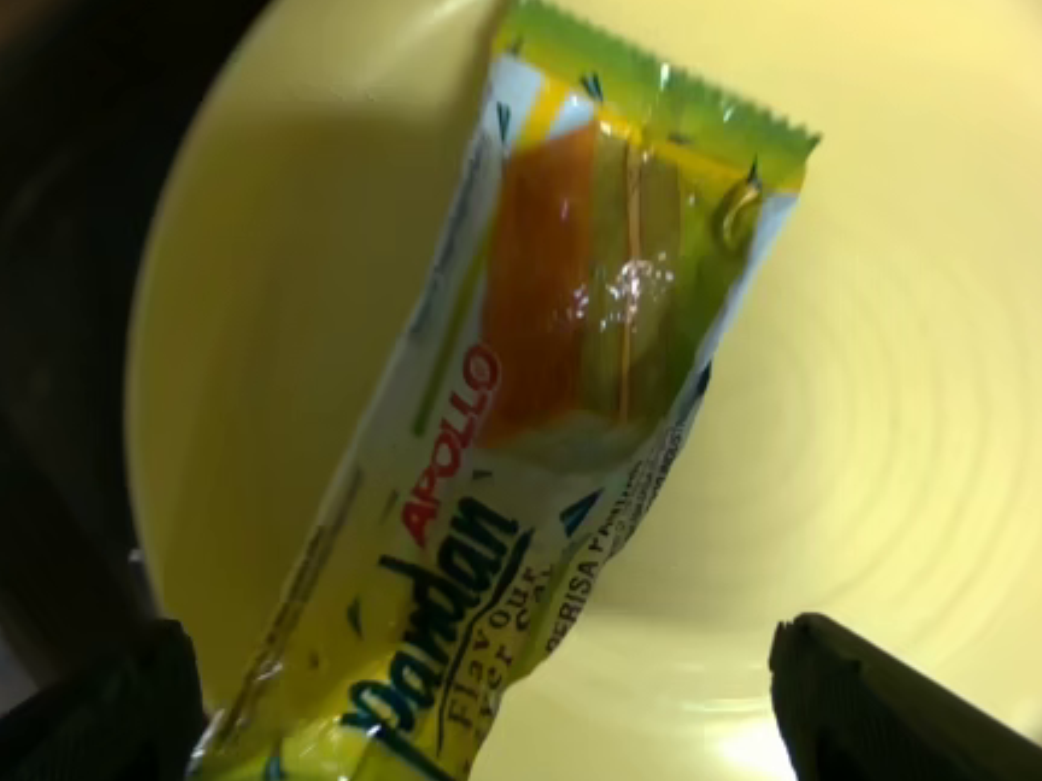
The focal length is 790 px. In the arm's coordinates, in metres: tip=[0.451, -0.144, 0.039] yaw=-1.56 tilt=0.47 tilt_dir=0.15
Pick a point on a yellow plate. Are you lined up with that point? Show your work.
Yellow plate: at (958, 476)
Where the gripper would land: (484, 601)
Offset right in the picture ~ 0.078 m
Offset up in the picture ~ 0.020 m
Picture right, in the arm's axes = (cos(yaw), sin(yaw)) = (cos(-1.56), sin(-1.56)) = (0.011, -1.000)
Picture up, in the arm's axes = (-sin(yaw), cos(yaw)) = (1.000, 0.011)
Move = offset right * picture right + offset up * picture up = 0.078 * (0.011, -1.000) + 0.020 * (1.000, 0.011) = (0.021, -0.078) m
Target = tip + move = (0.451, -0.144) + (0.021, -0.078) = (0.472, -0.222) m
Distance to move = sqrt(0.021**2 + (-0.078)**2) = 0.081 m
Lined up (within 0.02 m)? 0.081 >= 0.02, so no
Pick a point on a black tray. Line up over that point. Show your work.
Black tray: at (3, 237)
Where the gripper would land: (484, 601)
Offset right in the picture ~ -0.088 m
Offset up in the picture ~ 0.060 m
Picture right, in the arm's axes = (cos(yaw), sin(yaw)) = (cos(-1.56), sin(-1.56)) = (0.011, -1.000)
Picture up, in the arm's axes = (-sin(yaw), cos(yaw)) = (1.000, 0.011)
Move = offset right * picture right + offset up * picture up = -0.088 * (0.011, -1.000) + 0.060 * (1.000, 0.011) = (0.059, 0.089) m
Target = tip + move = (0.451, -0.144) + (0.059, 0.089) = (0.510, -0.055) m
Distance to move = sqrt(0.059**2 + 0.089**2) = 0.107 m
Lined up already (within 0.02 m)? 0.107 >= 0.02, so no
